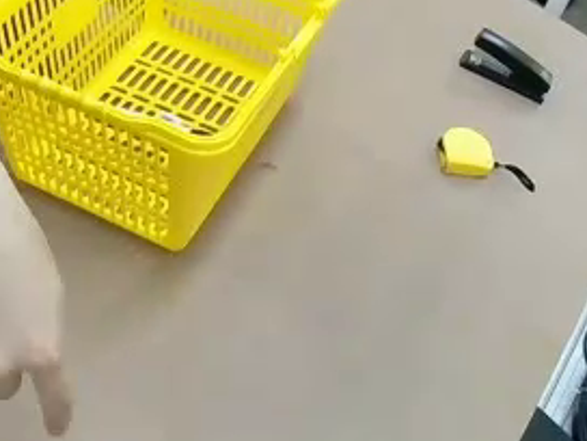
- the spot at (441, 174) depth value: 34 inches.
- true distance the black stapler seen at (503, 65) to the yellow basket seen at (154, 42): 17 inches.
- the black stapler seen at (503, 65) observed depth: 38 inches.
